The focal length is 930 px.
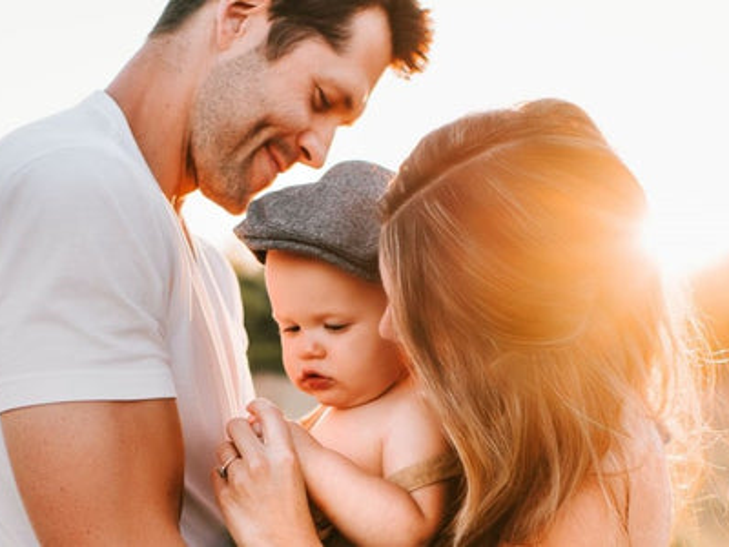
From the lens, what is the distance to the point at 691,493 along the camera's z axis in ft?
9.32

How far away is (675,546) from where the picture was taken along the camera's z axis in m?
6.73

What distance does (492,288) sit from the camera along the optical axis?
7.06 feet

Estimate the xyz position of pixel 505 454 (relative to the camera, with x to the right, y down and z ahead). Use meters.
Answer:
(0.33, 0.42, 2.17)

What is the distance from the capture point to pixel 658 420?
7.84 feet

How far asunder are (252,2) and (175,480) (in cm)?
129

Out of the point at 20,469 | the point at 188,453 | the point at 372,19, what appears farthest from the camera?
the point at 372,19

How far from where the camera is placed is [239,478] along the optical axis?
2.12 meters

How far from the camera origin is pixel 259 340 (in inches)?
670

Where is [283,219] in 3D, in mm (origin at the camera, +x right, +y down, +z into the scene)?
(-230, -152, 2618)

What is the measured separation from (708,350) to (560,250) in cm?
74

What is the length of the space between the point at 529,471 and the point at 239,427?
0.69 meters

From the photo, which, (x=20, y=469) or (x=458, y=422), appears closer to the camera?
(x=20, y=469)

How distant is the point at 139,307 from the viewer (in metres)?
1.75

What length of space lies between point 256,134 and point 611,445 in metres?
1.26

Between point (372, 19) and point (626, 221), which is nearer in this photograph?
point (626, 221)

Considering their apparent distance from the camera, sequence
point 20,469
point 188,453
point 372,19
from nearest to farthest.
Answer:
1. point 20,469
2. point 188,453
3. point 372,19

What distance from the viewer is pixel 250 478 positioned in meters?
2.12

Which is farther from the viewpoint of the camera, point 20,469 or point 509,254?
point 509,254

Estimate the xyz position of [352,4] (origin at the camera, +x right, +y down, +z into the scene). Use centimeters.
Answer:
(-3, -76, 261)

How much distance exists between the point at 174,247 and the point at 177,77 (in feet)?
2.32

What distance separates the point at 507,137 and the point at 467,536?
37.5 inches

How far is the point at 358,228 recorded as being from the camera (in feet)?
8.42
